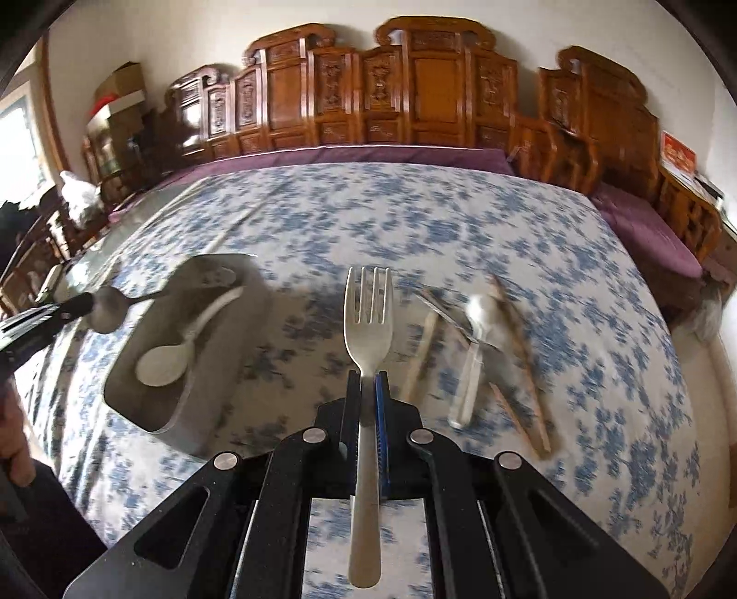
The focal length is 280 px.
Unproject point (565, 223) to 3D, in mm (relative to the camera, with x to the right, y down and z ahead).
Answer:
(353, -156, 396)

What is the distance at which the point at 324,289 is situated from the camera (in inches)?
12.54

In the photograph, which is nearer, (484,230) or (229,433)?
(229,433)

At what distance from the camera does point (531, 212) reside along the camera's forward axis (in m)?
0.417

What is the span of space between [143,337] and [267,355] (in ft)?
0.484

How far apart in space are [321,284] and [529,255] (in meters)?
0.277

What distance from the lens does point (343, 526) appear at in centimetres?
15.6

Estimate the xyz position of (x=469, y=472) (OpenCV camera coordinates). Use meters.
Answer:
(0.027, 0.042, 0.062)

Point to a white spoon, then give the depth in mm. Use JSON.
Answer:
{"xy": [163, 366], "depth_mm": 225}

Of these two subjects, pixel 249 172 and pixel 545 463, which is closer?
pixel 545 463

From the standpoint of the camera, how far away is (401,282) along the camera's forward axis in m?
0.316

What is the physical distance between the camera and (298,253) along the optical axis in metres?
0.370

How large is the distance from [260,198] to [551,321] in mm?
548

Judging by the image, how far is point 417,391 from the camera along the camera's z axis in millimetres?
227

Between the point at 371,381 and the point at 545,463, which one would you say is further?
the point at 545,463

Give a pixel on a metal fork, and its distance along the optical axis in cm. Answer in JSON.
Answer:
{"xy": [368, 318], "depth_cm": 14.6}

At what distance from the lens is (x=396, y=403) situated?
9.9cm

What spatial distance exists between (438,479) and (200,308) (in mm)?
339

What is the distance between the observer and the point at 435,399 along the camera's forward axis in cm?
22.0
